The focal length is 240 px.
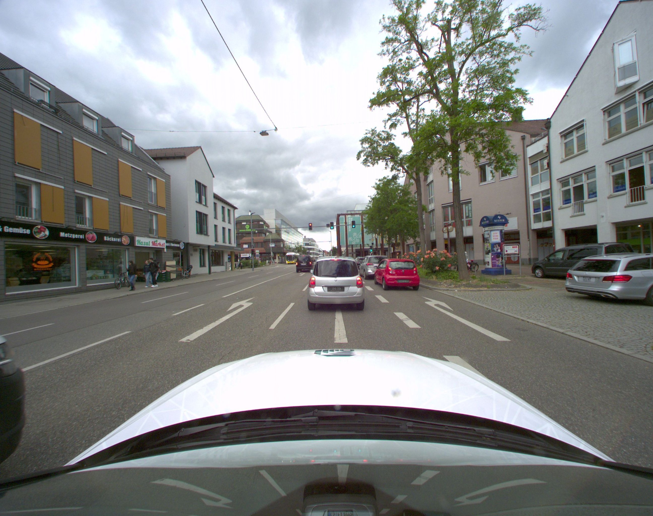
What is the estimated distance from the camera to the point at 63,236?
40.7 feet

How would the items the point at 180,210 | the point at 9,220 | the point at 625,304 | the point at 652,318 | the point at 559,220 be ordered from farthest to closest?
the point at 180,210 > the point at 559,220 > the point at 9,220 > the point at 625,304 > the point at 652,318

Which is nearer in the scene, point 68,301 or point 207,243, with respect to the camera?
point 68,301

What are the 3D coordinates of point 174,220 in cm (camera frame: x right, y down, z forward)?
(-1503, -343, 2347)

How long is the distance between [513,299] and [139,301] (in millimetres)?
13892

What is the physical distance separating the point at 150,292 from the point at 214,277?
1067 centimetres

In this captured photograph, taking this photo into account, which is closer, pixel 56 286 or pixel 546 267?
pixel 56 286

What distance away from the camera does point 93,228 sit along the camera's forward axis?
555 inches

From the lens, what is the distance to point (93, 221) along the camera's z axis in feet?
46.2

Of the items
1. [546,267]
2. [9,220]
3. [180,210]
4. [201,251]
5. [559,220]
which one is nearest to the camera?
[9,220]

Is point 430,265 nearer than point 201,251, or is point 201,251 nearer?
point 430,265

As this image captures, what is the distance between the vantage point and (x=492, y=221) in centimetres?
1669

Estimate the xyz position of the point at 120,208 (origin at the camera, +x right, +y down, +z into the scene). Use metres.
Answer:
(-13.65, -3.09, 15.86)

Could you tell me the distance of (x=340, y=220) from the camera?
65.1 m

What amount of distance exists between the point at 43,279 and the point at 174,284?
634 cm

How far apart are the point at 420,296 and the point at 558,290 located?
580 centimetres

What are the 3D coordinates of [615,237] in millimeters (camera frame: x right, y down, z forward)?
(17896, -1204, 15370)

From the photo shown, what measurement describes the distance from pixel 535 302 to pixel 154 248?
22953 millimetres

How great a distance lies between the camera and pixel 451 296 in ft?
30.4

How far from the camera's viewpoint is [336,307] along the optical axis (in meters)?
7.15

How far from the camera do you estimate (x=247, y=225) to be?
78646mm

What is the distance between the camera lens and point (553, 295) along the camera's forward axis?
28.9 ft

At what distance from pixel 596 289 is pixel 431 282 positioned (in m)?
5.70
